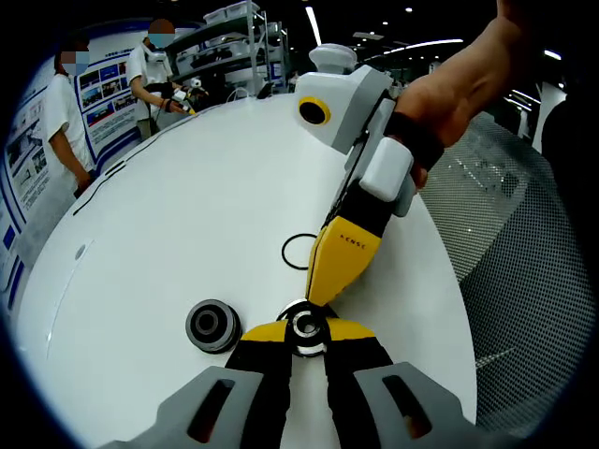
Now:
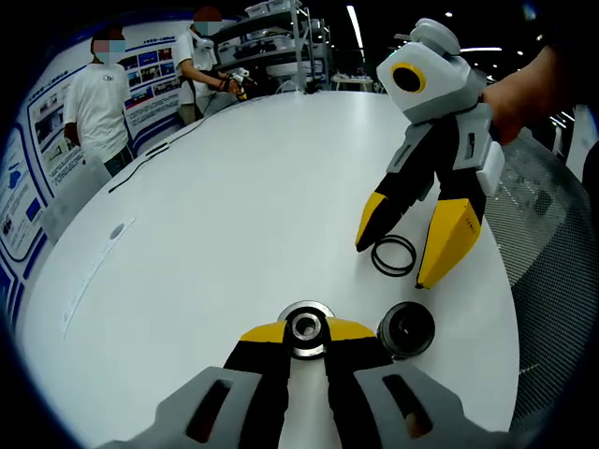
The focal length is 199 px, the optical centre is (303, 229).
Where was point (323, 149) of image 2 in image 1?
[257, 154]
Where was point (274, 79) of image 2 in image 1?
[231, 86]
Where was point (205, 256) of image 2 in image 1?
[146, 266]
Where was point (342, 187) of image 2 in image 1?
[266, 190]
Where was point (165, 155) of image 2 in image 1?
[122, 173]
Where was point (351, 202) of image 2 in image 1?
[272, 203]
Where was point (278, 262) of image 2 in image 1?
[200, 265]
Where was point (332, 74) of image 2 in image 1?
[290, 76]
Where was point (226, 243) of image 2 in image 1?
[162, 253]
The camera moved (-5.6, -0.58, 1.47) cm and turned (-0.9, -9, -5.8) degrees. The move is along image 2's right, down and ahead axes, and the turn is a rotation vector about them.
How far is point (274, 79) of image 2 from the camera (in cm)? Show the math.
Same point in image 1: (231, 86)
Lens distortion: too large to triangulate
Depth by eye ≈ 207.2 cm
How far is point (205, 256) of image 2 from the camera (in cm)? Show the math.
Same point in image 1: (146, 266)
Lens distortion: too large to triangulate
Depth by eye ≈ 19.8 cm
